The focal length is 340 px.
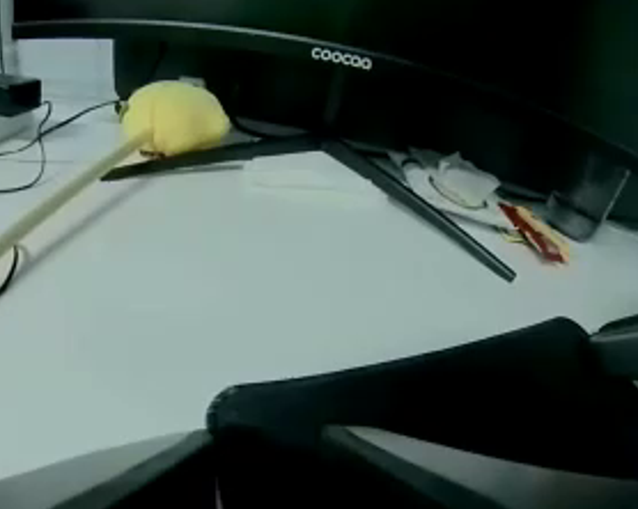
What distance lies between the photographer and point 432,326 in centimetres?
18.9

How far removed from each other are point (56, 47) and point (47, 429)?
0.52 m

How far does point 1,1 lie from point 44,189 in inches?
15.94

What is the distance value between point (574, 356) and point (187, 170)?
1.023ft

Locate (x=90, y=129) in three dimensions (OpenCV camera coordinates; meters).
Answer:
(-0.235, -0.135, 0.303)

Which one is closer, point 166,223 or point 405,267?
point 166,223

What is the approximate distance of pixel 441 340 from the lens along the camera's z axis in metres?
0.18

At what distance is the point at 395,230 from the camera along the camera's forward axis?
0.27m

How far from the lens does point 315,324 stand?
0.555 feet

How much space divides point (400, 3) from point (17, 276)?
0.29 metres

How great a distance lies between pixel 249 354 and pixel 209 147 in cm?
20.3

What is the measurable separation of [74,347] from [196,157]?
7.63 inches

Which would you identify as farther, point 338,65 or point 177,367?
point 338,65

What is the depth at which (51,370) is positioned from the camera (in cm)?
10.9

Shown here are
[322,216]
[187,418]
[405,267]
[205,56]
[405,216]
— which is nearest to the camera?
[187,418]

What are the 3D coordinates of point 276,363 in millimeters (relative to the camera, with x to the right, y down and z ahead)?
(-18, 47, 144)

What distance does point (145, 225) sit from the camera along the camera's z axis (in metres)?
0.20

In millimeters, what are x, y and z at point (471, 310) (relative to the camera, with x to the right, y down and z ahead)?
(96, 35, 210)

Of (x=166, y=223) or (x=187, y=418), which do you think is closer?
(x=187, y=418)

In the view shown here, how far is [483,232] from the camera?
31.0cm

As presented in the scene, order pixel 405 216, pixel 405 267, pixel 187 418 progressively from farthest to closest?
pixel 405 216 → pixel 405 267 → pixel 187 418

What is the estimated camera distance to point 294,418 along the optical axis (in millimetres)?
127

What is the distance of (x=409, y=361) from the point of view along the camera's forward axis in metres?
0.16
